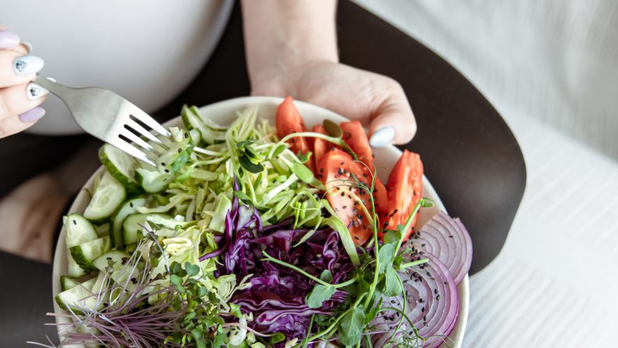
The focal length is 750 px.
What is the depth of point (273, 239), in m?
0.471
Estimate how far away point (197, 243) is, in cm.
45.8
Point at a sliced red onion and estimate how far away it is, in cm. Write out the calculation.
Location: (444, 245)
Opposite edges: (422, 226), (469, 266)
Size in pixels = sqrt((469 - 422)^2 + (266 - 226)^2) = 62 px
True size ≈ 4.0 cm
Distance from the camera = focal length * true size / size in pixels = 750 * 4.0 / 62 = 48.4 cm
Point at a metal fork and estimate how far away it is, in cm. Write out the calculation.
Location: (110, 118)
Opposite edges: (37, 76), (163, 148)
Size in pixels = sqrt((163 - 37)^2 + (148 - 76)^2) = 145 px
True size ≈ 8.7 cm
Distance from the camera = focal length * true size / size in pixels = 750 * 8.7 / 145 = 45.0 cm
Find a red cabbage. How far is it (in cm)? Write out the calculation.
Location: (278, 279)
Opposite edges: (226, 223), (333, 312)
Size in pixels = sqrt((333 - 226)^2 + (312 - 223)^2) = 139 px
True size ≈ 8.6 cm
Distance from the camera = focal length * true size / size in pixels = 750 * 8.6 / 139 = 46.4 cm
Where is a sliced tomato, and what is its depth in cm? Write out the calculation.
Location: (343, 191)
Opposite edges: (331, 149), (362, 243)
Size in pixels = sqrt((362 - 331)^2 + (243 - 149)^2) = 99 px
True size ≈ 6.4 cm
Distance from the camera = focal length * true size / size in pixels = 750 * 6.4 / 99 = 48.5 cm
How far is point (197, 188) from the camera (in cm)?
49.9
